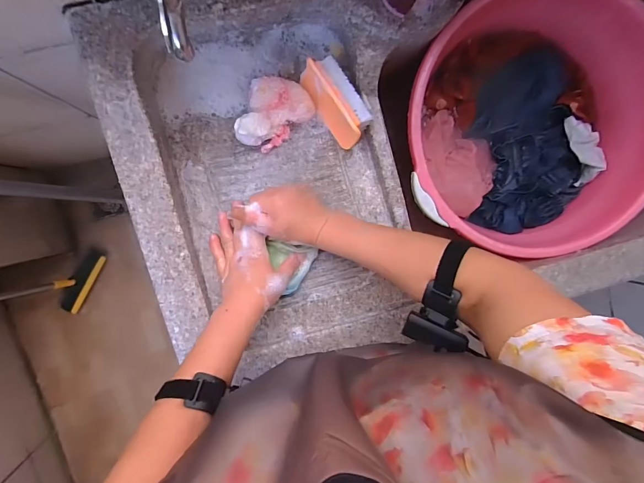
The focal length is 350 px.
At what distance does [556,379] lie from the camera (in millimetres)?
229

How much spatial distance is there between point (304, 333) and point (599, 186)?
625 mm

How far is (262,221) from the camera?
0.47m

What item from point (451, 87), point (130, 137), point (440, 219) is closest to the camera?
point (130, 137)

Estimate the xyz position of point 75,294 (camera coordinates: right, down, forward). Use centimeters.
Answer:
(-85.9, 18.3, 120.4)

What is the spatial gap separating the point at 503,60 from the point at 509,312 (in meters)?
0.51

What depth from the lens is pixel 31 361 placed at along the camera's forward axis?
4.011 feet

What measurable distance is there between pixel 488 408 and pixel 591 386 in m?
0.06

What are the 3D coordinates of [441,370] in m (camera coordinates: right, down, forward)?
(0.095, 0.103, 0.276)

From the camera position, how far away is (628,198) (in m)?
0.61

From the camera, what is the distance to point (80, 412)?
130.8 centimetres

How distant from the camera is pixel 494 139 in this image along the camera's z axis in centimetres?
66.0

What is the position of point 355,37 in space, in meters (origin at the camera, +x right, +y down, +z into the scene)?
(0.049, -0.299, 0.508)

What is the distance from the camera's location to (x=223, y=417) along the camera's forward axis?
0.29 metres

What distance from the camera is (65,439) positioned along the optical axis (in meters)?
1.27

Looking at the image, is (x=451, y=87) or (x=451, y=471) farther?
(x=451, y=87)

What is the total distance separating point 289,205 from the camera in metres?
0.45

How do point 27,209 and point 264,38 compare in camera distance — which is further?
point 27,209

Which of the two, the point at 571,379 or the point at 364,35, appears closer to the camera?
the point at 571,379

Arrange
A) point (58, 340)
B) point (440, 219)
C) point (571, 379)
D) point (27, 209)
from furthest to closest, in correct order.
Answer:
point (58, 340), point (27, 209), point (440, 219), point (571, 379)

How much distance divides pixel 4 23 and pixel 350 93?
0.46m

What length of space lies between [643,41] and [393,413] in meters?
0.75

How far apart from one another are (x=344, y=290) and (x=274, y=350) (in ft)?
0.45
